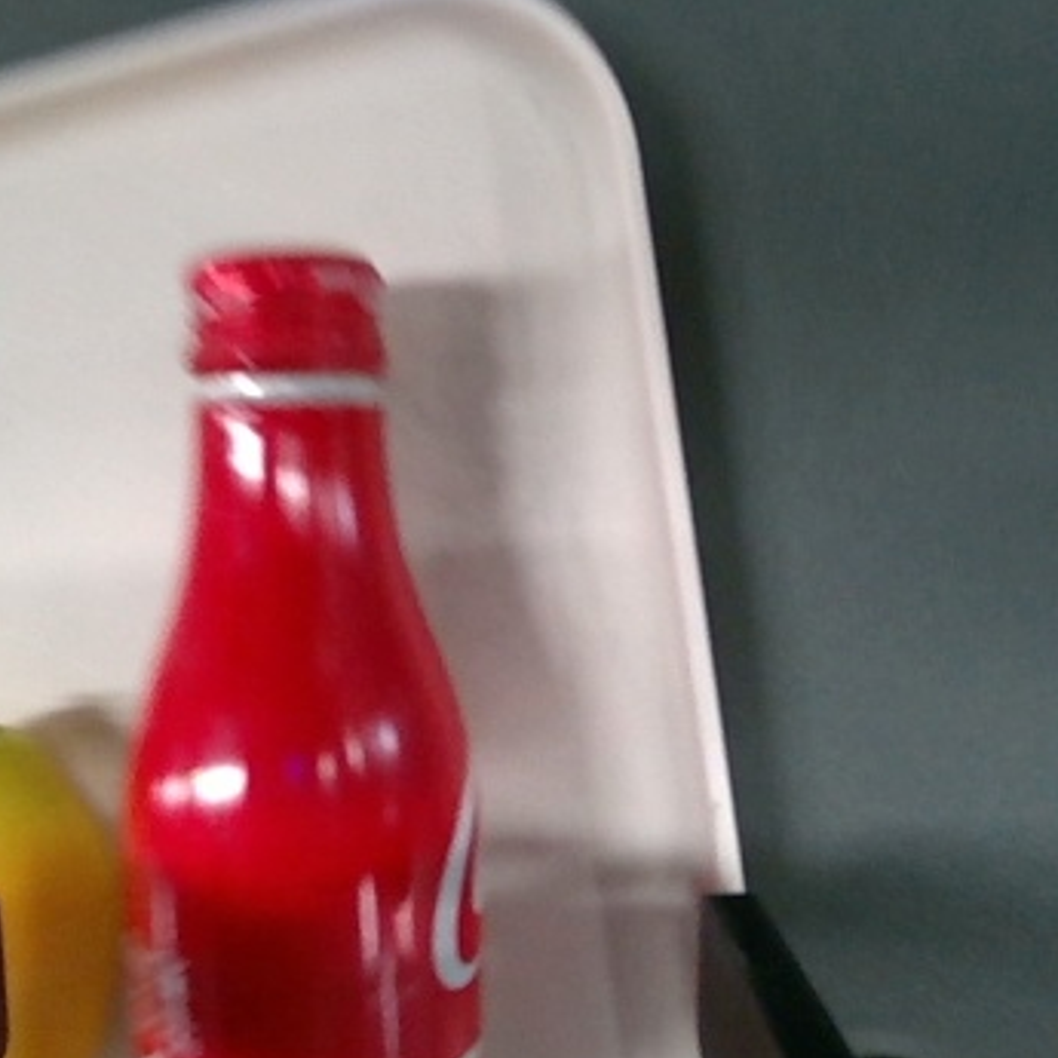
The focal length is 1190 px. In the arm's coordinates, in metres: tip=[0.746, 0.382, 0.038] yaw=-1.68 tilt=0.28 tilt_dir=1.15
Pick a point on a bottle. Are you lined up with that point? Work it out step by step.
Bottle: at (299, 792)
Going straight down, the gripper lands at: (341, 913)
Gap right in the image ≈ -0.006 m
Gap up in the image ≈ 0.015 m
Image right, in the arm's axes = (cos(yaw), sin(yaw)) = (cos(-1.68), sin(-1.68)) = (-0.109, -0.994)
Image up, in the arm's axes = (-sin(yaw), cos(yaw)) = (0.994, -0.109)
Move = gap right * image right + gap up * image up = -0.006 * (-0.109, -0.994) + 0.015 * (0.994, -0.109) = (0.016, 0.004) m
Goal = tip + move = (0.746, 0.382) + (0.016, 0.004) = (0.762, 0.386) m
Distance to move = sqrt(0.016^2 + 0.004^2) = 0.016 m
Lined up (within 0.02 m)? 0.016 < 0.02, so yes
